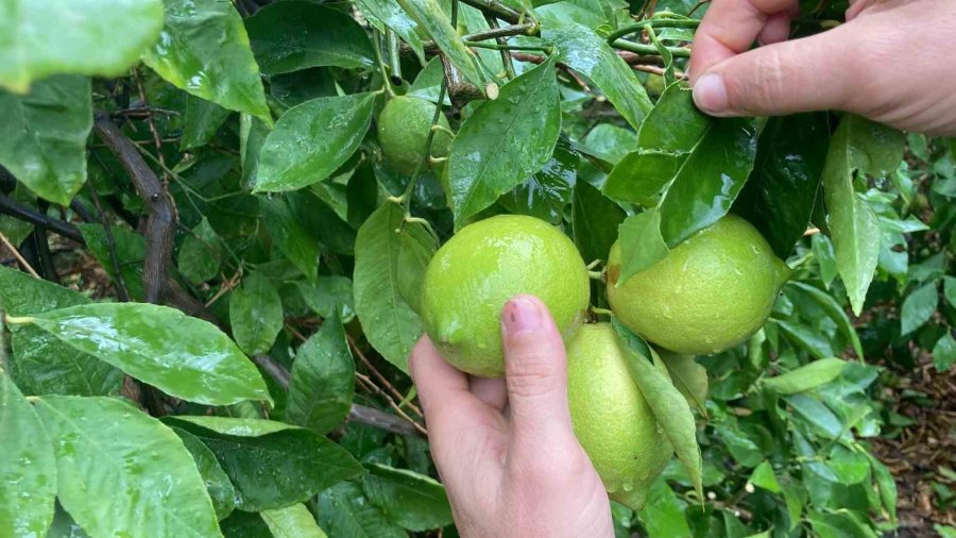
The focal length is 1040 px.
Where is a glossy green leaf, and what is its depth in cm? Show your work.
Location: (159, 350)
Opposite edges: (38, 314), (268, 392)
Apparent size = √((268 − 38)² + (392 − 314)²) = 243 px
Physical size ≈ 8.2 cm
Depth = focal length × physical size / apparent size = 1040 × 8.2 / 243 = 35.1 cm
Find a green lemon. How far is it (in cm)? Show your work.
Location: (614, 417)
Opposite edges: (584, 325), (642, 506)
Apparent size = √((642 − 584)² + (506 − 325)²) = 190 px
Physical size ≈ 7.3 cm
Depth = focal length × physical size / apparent size = 1040 × 7.3 / 190 = 40.0 cm
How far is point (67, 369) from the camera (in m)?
0.39
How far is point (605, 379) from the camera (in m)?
0.40
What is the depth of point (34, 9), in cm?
21.4
